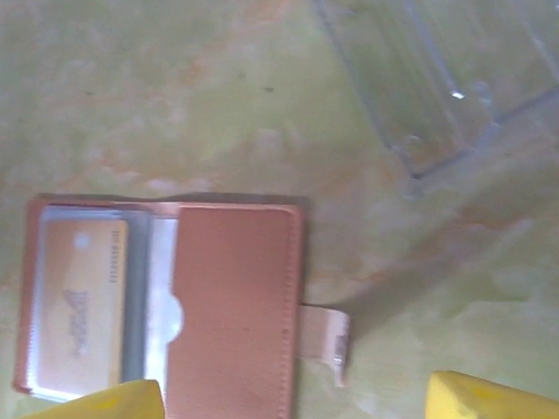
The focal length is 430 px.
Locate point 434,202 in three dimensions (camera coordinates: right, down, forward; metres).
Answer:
(0.059, -0.003, 0.163)

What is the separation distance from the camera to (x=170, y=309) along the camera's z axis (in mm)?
198

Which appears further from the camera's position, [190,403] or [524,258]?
[190,403]

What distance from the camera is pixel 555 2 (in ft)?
0.511

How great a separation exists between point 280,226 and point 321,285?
3.1cm

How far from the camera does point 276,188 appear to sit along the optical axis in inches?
7.42

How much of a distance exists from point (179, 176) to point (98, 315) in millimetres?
78

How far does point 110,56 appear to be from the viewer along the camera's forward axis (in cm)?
23.3

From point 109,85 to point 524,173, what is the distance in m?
0.203

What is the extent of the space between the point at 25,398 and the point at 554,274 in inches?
10.37

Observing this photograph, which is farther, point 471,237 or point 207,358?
point 207,358

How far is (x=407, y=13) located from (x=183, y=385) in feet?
0.615

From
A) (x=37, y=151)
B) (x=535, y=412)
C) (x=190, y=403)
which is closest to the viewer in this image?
(x=535, y=412)

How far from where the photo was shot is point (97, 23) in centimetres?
23.9

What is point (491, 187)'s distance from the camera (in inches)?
6.16

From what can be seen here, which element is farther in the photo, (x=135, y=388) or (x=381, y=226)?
(x=381, y=226)

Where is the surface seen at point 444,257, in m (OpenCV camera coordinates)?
(0.062, 0.018, 0.160)

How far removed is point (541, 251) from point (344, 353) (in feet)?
0.269

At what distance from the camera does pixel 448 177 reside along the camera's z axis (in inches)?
6.39

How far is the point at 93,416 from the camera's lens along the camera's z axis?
0.238 feet

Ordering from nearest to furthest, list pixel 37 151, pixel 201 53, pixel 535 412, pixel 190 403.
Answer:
pixel 535 412 → pixel 190 403 → pixel 201 53 → pixel 37 151

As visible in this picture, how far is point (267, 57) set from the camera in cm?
19.7

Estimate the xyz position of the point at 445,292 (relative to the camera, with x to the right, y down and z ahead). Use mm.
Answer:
(62, 31, 158)
